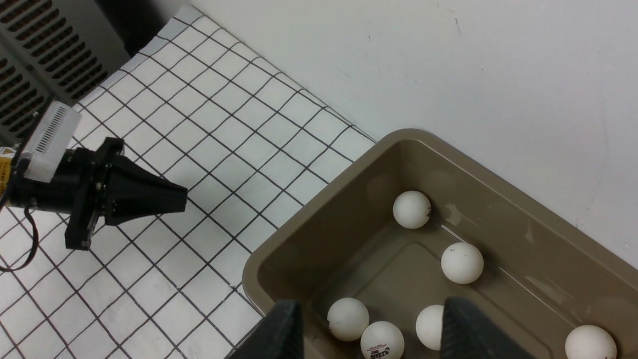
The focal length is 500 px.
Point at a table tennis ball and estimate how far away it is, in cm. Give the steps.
Location: (383, 338)
Edges: (360, 344), (404, 344)
Size in the image = 404 − 360 = 44 px
Actual size ≈ 3.9 cm
Depth = focal length × actual size / size in the image = 500 × 3.9 / 44 = 44.3 cm
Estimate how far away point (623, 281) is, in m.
0.385
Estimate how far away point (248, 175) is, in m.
0.607
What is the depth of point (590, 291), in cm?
42.2
